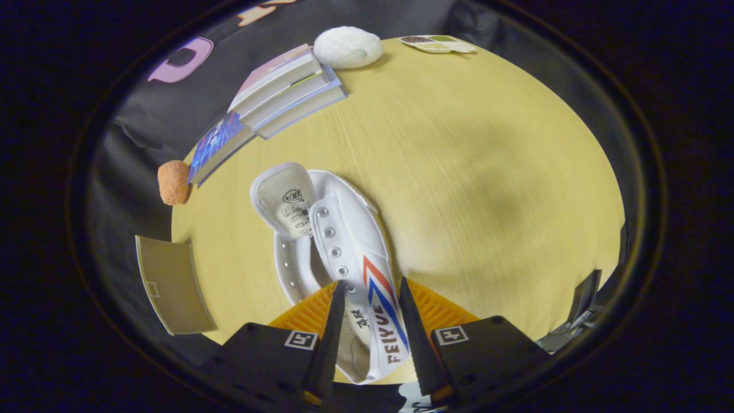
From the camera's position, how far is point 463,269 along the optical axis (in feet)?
0.560

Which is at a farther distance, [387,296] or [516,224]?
[516,224]

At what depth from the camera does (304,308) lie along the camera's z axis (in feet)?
0.329

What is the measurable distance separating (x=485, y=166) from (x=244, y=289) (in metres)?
0.410

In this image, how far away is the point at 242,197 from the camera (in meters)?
0.263

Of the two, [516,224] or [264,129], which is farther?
[264,129]

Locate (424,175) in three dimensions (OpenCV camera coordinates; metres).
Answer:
(0.057, -0.049, 0.199)

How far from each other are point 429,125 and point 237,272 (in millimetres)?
394

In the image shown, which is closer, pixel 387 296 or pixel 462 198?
pixel 387 296

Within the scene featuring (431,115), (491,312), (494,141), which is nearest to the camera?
(491,312)

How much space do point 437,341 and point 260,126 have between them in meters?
0.365

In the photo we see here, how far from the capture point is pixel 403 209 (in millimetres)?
198

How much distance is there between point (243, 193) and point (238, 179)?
0.039 meters

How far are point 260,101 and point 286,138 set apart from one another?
3.53 inches

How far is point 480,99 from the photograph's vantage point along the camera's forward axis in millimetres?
195

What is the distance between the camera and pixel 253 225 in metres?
0.247

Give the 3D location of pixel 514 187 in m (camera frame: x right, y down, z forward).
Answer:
(0.163, -0.035, 0.170)

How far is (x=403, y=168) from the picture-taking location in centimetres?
20.6

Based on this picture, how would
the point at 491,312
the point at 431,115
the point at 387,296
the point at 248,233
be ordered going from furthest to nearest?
the point at 248,233 → the point at 431,115 → the point at 491,312 → the point at 387,296

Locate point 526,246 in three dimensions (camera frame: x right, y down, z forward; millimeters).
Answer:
(172, 42, 155)

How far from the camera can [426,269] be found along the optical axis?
0.181 m

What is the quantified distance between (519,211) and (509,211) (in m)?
0.014

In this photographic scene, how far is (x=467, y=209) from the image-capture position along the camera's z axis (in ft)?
0.592
